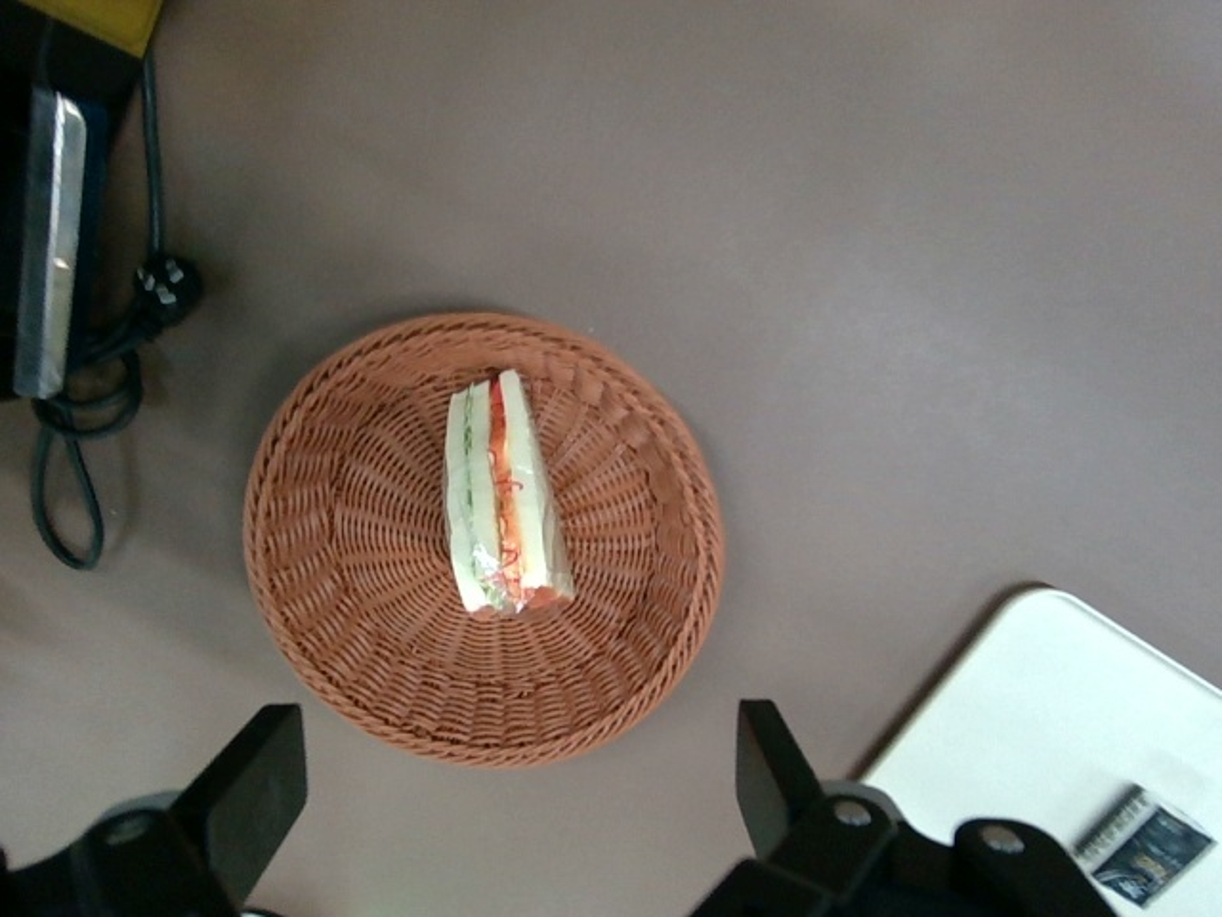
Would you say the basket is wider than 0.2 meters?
Yes.

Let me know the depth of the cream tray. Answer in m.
Around 0.530 meters.

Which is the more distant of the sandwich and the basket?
The basket.

